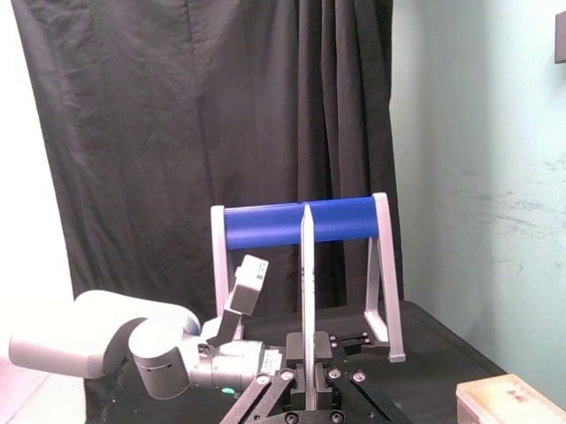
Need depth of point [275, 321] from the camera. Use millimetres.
764

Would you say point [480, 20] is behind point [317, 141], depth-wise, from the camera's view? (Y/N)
N

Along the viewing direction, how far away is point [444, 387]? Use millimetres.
509

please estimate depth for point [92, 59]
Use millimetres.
1302

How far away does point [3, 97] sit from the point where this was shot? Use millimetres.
1358

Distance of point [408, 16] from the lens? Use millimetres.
1162

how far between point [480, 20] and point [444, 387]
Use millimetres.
850

